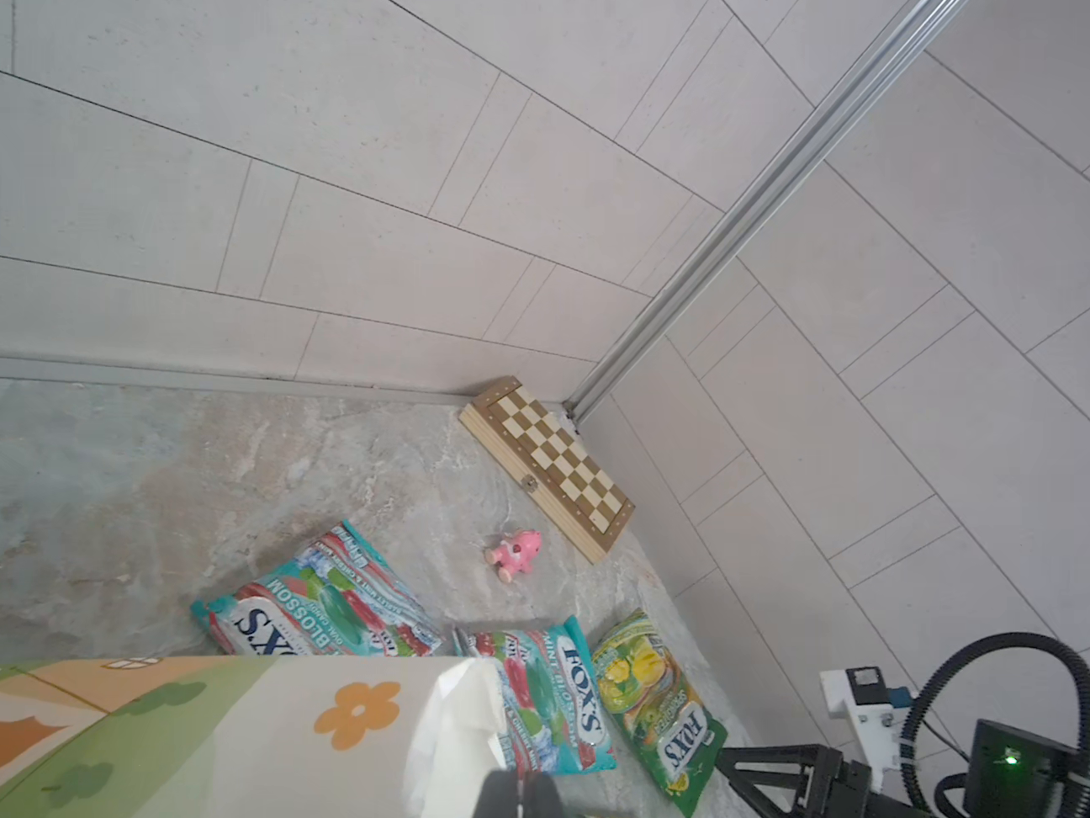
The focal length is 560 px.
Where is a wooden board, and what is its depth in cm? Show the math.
Pixel: (510, 422)
Edge pixels: (484, 392), (617, 538)
Span in pixels = √((617 − 484)² + (538 − 392)²) = 197 px
True span ≈ 24.2 cm
Depth = focal length × true span ÷ span in pixels = 560 × 24.2 ÷ 197 = 68.8 cm
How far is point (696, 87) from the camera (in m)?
0.553
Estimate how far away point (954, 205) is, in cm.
58.4
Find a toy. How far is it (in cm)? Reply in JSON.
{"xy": [515, 552], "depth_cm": 60.5}
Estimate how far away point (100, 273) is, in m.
0.437
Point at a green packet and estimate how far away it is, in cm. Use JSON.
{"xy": [650, 699], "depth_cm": 58.9}
